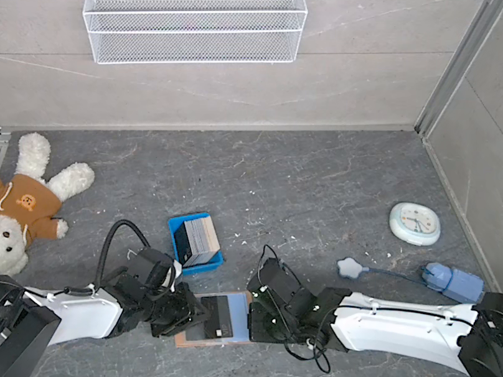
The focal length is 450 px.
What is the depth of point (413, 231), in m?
1.001
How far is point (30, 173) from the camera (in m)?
1.035
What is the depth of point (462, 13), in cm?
101.5
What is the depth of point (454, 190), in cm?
116.4
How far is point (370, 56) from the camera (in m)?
1.096
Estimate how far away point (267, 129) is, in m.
1.249
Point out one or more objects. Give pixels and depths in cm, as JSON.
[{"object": "white teddy bear brown shirt", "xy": [23, 206], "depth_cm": 97.4}]
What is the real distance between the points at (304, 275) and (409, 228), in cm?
26.2
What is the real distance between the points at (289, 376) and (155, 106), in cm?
71.8
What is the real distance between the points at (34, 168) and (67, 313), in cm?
56.8
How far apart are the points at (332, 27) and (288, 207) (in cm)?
42.8
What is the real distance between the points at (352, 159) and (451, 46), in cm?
34.8
